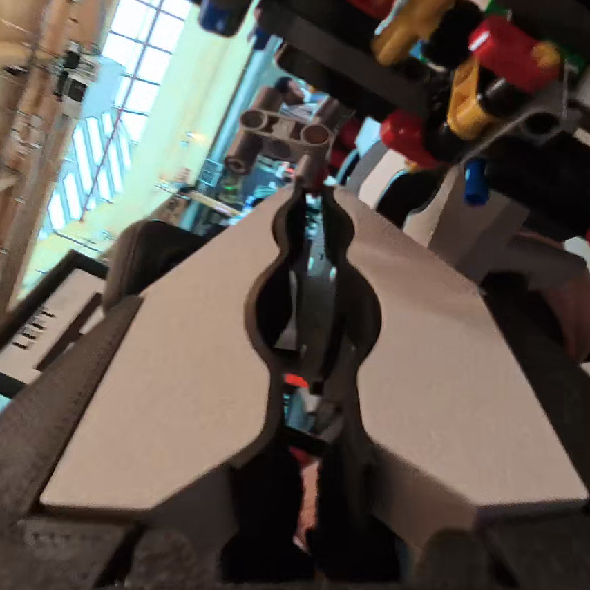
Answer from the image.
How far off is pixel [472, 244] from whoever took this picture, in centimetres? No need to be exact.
approximately 13 centimetres
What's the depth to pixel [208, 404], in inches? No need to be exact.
approximately 3 inches
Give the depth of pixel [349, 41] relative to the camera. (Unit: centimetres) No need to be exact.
approximately 10 centimetres
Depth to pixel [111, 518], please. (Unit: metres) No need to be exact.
approximately 0.07 metres
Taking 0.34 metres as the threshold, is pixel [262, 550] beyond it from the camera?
no
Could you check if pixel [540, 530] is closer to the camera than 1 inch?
no
